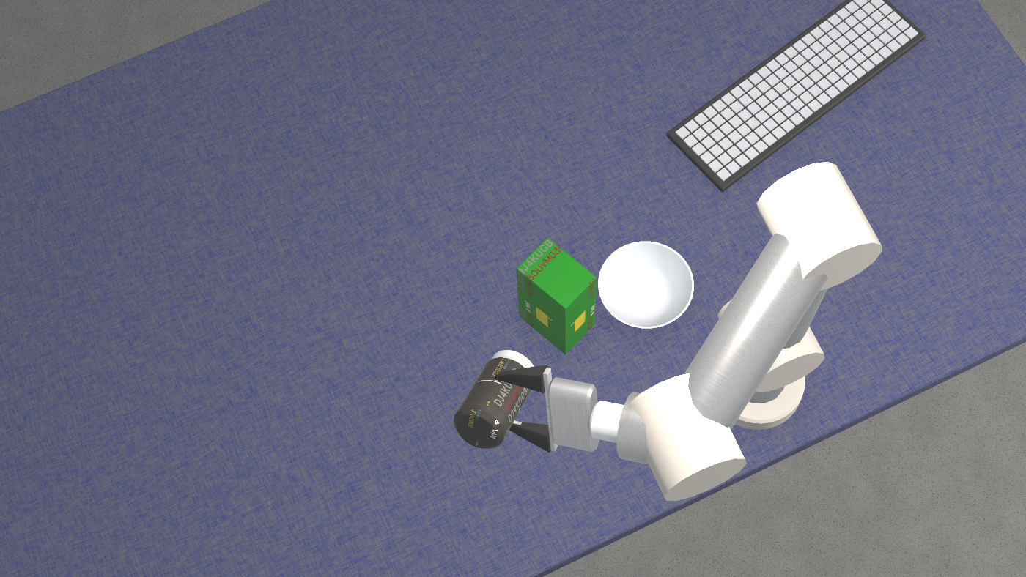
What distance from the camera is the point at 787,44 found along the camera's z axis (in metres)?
2.513

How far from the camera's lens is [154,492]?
2.255 m

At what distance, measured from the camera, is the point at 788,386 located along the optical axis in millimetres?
2256

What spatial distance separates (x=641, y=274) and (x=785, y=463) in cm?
73.7

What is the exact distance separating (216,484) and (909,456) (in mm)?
1344

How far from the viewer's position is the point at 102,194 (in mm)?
2454

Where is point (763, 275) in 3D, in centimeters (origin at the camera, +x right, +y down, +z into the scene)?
(28.6, -1.5, 180.6)

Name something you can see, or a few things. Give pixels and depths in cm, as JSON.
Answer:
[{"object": "keyboard", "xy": [794, 88], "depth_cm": 247.6}, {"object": "box", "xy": [556, 295], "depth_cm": 217.4}]

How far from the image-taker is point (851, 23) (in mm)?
2522

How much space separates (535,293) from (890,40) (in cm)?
75.8

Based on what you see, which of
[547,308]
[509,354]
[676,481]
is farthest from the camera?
[547,308]

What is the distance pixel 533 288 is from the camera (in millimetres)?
2202

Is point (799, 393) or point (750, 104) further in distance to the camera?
point (750, 104)

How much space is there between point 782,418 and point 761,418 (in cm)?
3.2

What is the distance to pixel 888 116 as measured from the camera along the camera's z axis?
8.104 feet

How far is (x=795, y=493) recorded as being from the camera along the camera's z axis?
2.912 metres

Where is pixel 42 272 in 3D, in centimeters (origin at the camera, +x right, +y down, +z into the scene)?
(-71.7, -2.4, 240.1)

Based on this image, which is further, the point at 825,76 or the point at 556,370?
the point at 825,76
